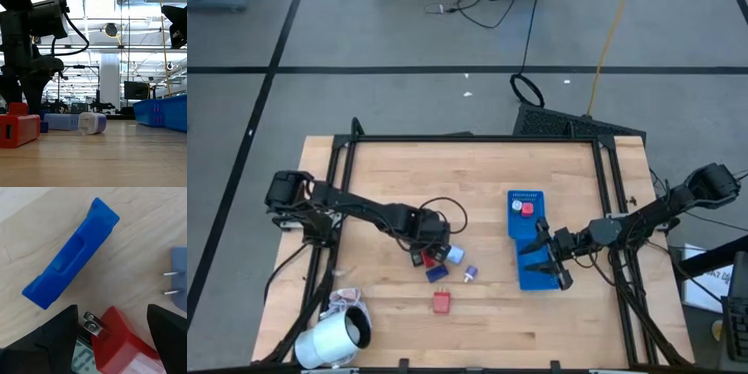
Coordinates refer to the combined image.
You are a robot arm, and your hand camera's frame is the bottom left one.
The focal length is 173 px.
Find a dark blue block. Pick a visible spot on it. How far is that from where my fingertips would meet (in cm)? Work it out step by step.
Where the fingertips would meet: pixel (111, 310), depth ~ 11.0 cm
Dark blue block: pixel (71, 252), depth ~ 8.8 cm
Ahead = object depth - fingertip depth = 8.8 - 11.0 = -2.2 cm
Right of the fingertips ~ -2.3 cm
Down from the fingertips ~ -3.3 cm
Straight-line distance = sqrt(ahead**2 + right**2 + down**2) = sqrt((-2.2)**2 + (-2.3)**2 + (-3.3)**2) = 4.6 cm
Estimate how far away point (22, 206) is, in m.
0.109
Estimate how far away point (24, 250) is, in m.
0.115
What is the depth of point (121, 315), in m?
0.115
